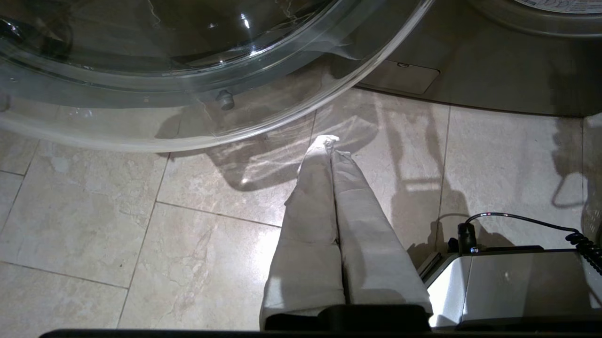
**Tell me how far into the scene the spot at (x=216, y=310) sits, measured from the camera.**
About 68.1 centimeters from the camera.

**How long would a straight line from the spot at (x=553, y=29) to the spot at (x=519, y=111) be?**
Straight line: 30.8 centimeters.

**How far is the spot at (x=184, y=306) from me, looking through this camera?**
It's 68.3 centimeters away.

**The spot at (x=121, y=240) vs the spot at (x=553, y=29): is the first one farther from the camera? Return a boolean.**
true

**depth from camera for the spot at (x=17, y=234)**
72.6 centimeters or so.

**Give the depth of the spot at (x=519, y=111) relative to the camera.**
It's roughly 76.2 centimeters from the lens.

